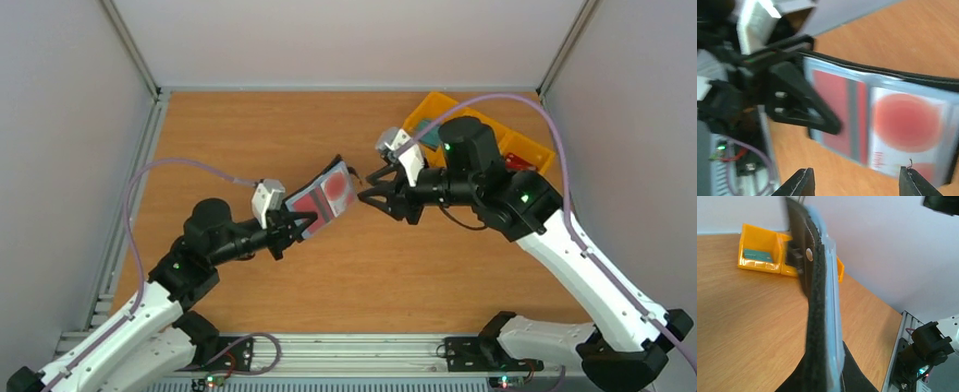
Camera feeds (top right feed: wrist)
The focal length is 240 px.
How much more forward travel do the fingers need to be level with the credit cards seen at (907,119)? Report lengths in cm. 8 cm
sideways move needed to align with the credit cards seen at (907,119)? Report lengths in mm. right: 36 mm
